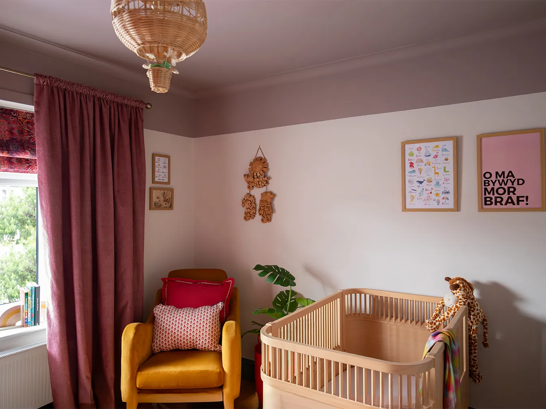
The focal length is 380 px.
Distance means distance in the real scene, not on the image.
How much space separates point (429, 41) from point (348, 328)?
1.98 meters

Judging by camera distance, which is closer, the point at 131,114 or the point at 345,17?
the point at 345,17

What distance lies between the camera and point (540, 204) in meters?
2.20

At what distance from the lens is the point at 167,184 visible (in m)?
3.38

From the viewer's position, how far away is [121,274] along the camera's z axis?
9.27ft

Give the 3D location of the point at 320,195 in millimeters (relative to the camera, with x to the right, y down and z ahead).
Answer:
(366, -71, 2956)

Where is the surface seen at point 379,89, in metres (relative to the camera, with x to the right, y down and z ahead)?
(0.75, -0.81, 2.70)

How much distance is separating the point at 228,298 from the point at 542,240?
6.82 feet

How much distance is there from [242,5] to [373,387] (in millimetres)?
1918

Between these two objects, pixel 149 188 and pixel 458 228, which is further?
pixel 149 188

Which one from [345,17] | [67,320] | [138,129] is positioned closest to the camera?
[345,17]

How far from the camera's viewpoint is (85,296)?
260 centimetres

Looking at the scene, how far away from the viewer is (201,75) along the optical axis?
3110 mm

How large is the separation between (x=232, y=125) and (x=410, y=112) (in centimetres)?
153

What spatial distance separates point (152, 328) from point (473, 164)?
2389 mm

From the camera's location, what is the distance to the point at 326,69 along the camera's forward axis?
9.47 ft

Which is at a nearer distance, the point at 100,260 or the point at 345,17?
the point at 345,17

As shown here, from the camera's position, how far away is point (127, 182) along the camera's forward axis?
2875 mm

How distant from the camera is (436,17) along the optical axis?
2.16 meters

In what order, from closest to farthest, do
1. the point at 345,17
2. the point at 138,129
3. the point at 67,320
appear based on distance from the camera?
1. the point at 345,17
2. the point at 67,320
3. the point at 138,129

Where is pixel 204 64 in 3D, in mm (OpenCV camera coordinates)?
(-511, -1049, 2861)

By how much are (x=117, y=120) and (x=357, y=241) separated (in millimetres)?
1990

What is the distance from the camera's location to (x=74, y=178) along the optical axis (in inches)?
99.7
